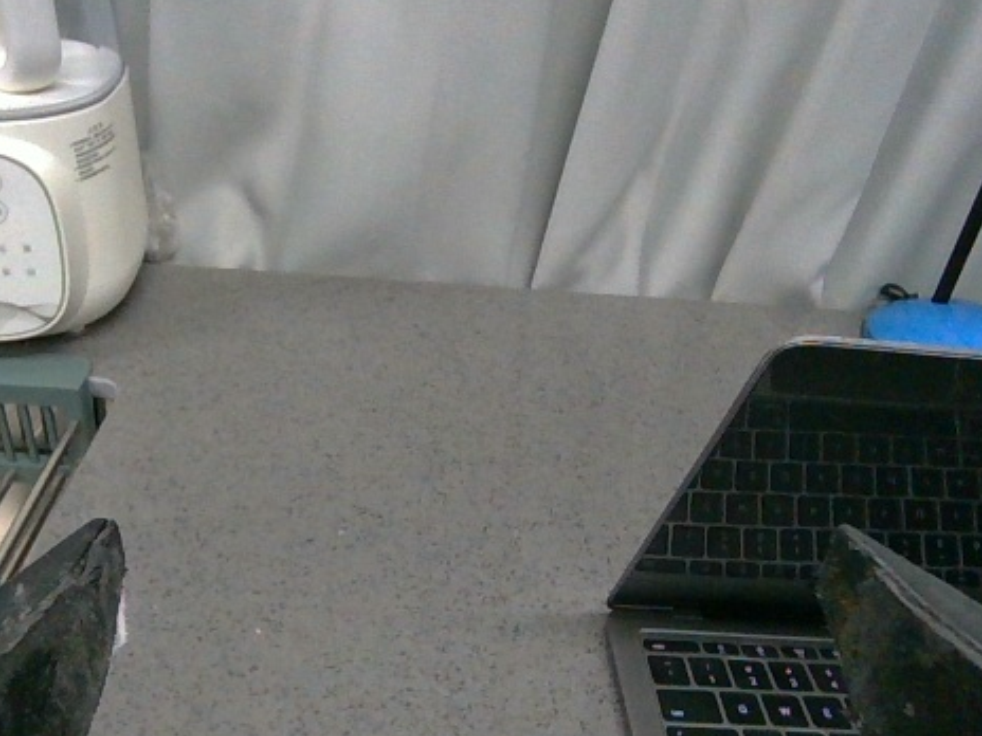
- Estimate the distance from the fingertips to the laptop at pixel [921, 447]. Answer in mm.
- 258 mm
